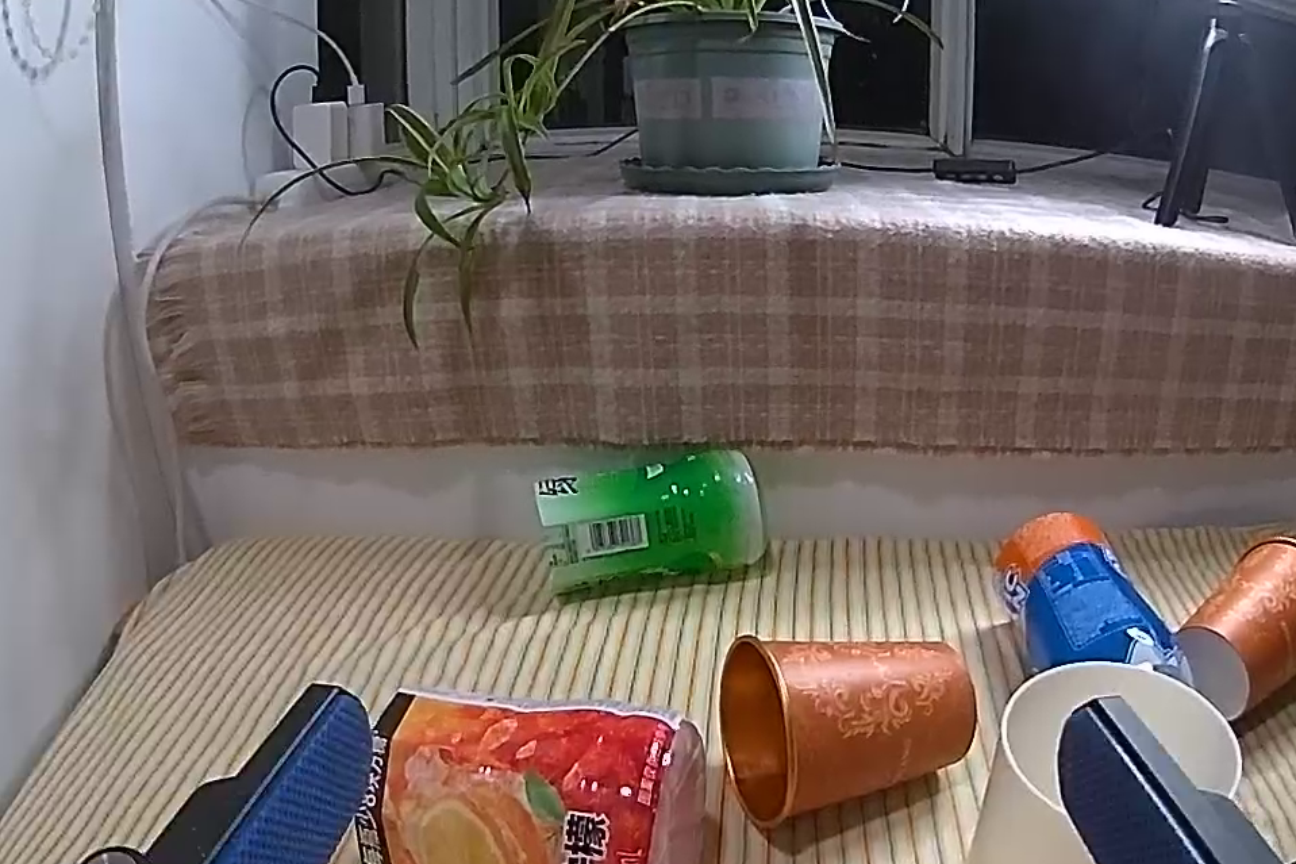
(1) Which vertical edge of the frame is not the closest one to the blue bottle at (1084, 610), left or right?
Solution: left
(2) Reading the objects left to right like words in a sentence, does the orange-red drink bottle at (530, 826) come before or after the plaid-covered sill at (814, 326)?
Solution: before
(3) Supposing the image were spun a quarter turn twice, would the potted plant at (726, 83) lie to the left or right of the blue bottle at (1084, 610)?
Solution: right
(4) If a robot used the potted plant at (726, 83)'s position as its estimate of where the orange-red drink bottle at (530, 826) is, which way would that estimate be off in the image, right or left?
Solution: right
